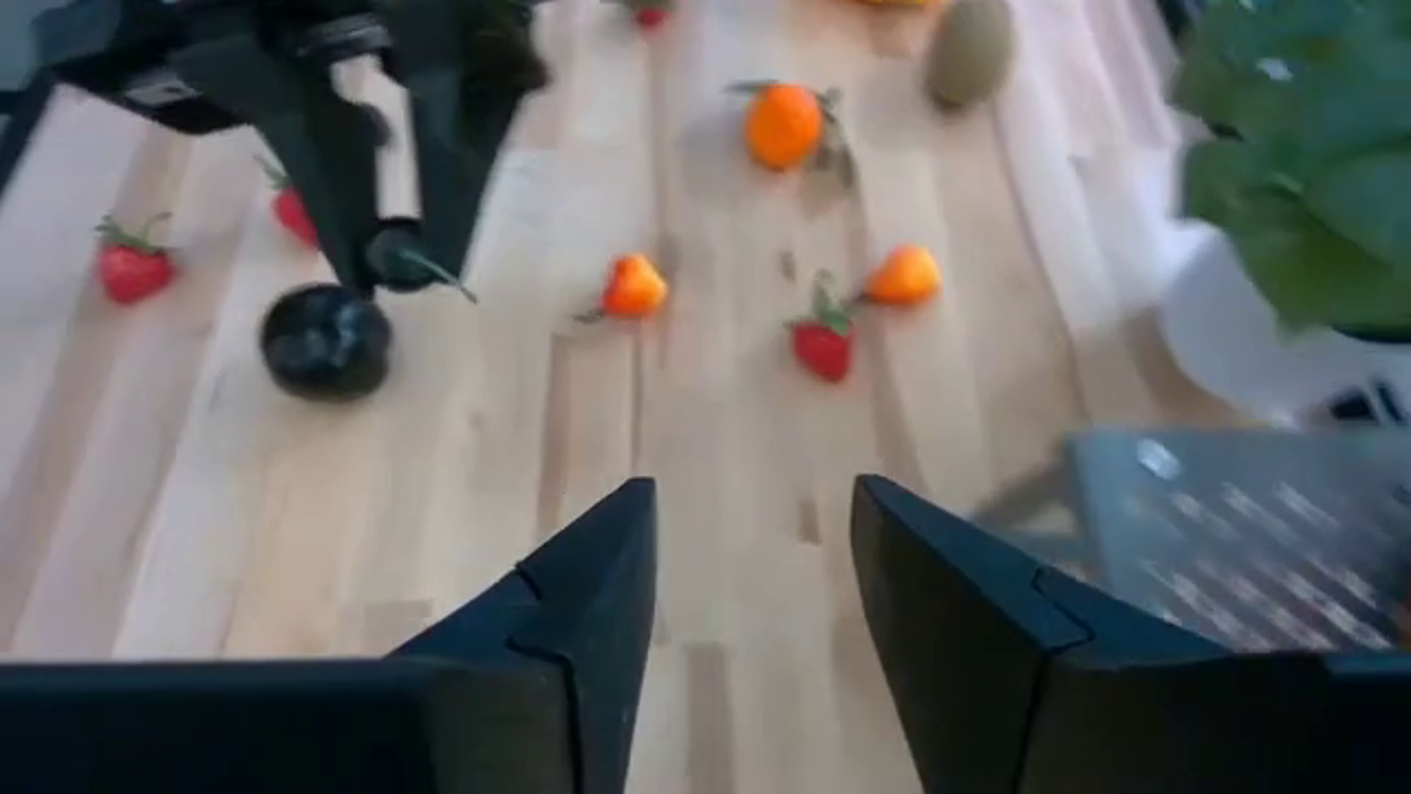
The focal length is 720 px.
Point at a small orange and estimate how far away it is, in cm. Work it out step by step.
Location: (785, 120)
Opposite edges: (785, 84), (785, 168)
Span in the image = 168 - 84 = 84 px
Physical span ≈ 4.5 cm
Distance from the camera = focal length * physical span / span in the image = 720 * 4.5 / 84 = 38.6 cm
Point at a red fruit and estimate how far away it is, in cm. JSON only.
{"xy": [135, 263], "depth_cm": 36.8}
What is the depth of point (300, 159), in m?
0.21
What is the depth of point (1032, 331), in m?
0.38
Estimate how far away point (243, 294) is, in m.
0.38
